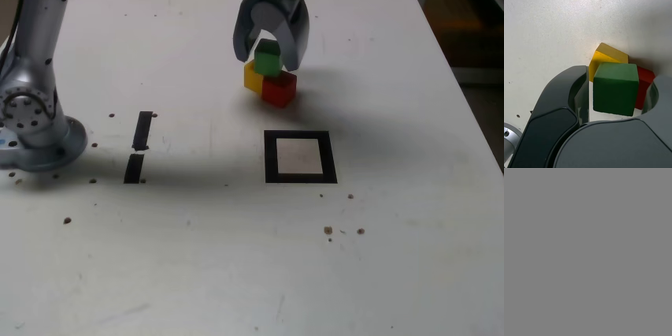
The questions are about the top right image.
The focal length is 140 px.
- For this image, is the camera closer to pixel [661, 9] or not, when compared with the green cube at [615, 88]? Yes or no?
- no
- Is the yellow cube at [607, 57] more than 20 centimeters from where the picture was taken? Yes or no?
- no
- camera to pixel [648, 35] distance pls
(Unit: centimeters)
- approx. 16.6 centimeters
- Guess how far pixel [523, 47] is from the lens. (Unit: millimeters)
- approx. 217 millimeters
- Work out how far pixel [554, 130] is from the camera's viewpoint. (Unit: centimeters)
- approx. 6.5 centimeters
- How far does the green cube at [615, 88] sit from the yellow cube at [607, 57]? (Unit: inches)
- approx. 1.7 inches
